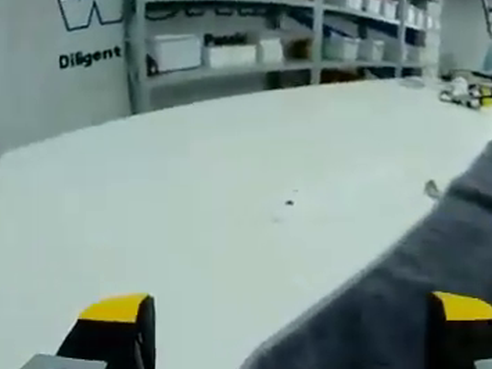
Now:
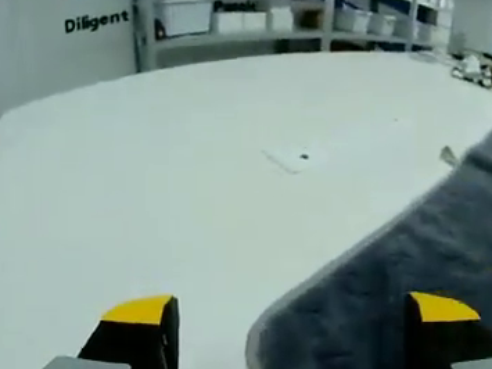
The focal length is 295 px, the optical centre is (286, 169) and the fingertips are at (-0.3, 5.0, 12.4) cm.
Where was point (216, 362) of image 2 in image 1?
out of view
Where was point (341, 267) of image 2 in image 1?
[319, 312]
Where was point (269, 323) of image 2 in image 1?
[253, 366]
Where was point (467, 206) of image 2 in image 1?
[448, 241]
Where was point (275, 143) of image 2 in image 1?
[264, 185]
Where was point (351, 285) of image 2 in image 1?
[325, 330]
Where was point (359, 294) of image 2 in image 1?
[332, 339]
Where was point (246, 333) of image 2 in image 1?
out of view
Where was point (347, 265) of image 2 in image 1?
[324, 310]
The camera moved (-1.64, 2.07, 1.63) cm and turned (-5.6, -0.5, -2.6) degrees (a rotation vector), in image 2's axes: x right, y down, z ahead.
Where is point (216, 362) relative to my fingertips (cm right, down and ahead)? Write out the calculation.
Match in image 1: out of view, so can't triangulate
Depth by eye ≈ 13.8 cm
Right of the camera ≈ -3.9 cm
Down from the camera ≈ 10.9 cm
Offset = (right, down, depth) - fingertips = (-3.9, 10.9, 13.8) - (-0.3, 5.0, 12.4) = (-3.6, 5.9, 1.4) cm
If I closed now, would that point be between the fingertips? no
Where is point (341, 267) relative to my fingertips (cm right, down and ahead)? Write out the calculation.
Match in image 1: (319, 312)
Lens distortion: large, but it has little effect on this depth
Corrected for the turn = (319, 312) rotated by (5.6, 0.5, 2.6) degrees = (315, 279)
Parallax in x = 315 - 341 = -26 px
Pixels from centre = 315 - 286 = 29 px
Depth = (focal length · move right - pixels from centre · move ahead) / parallax = (295 · (-1.64) - 29 · 1.63) / (-26) = (-483.8 - 47.27) / (-26) = -531.07 / (-26) = 20.4 cm
Right of the camera ≈ 4.0 cm
Down from the camera ≈ 7.1 cm
Offset = (right, down, depth) - fingertips = (4.0, 7.1, 20.4) - (-0.3, 5.0, 12.4) = (4.3, 2.1, 8.0) cm
If I closed now, would that point be between the fingertips? no
